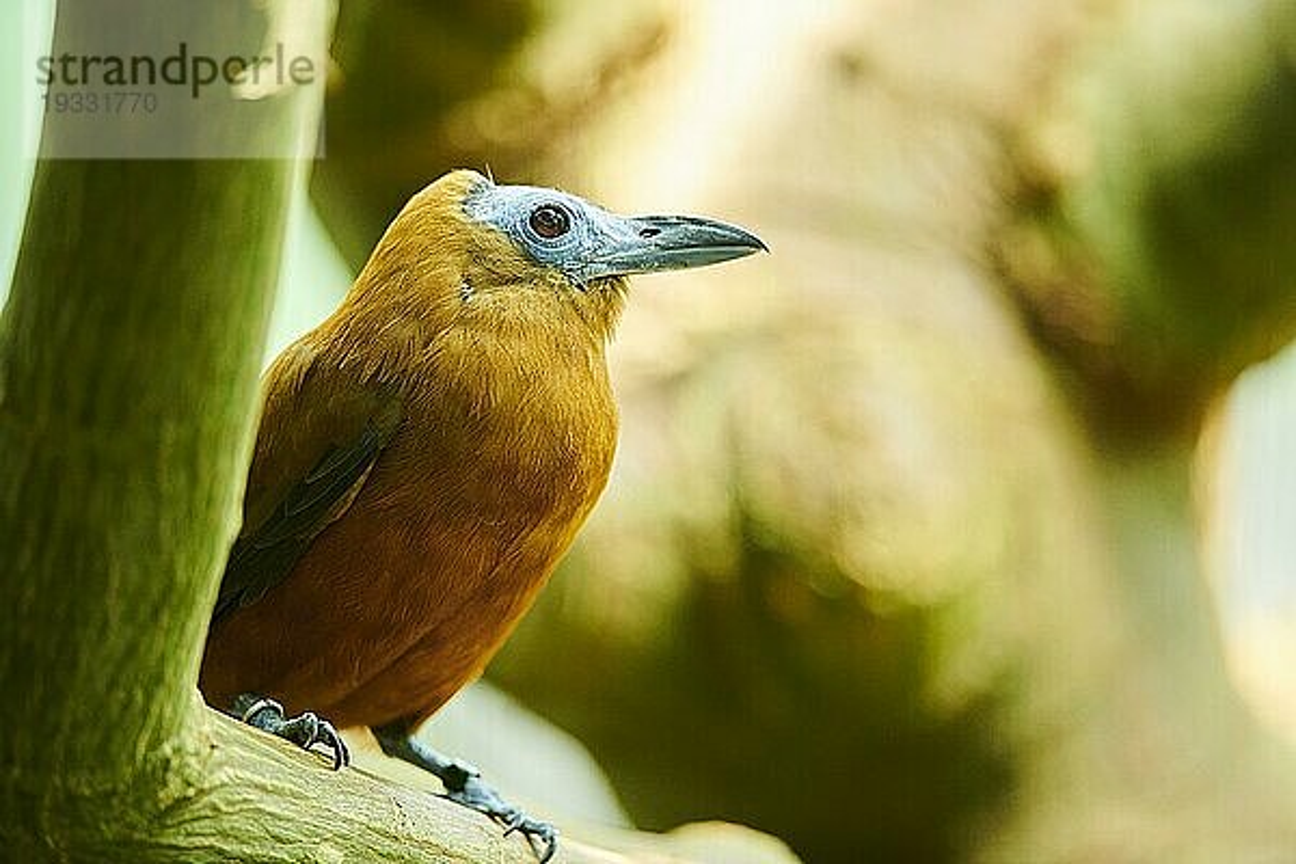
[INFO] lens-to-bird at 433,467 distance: 82 cm
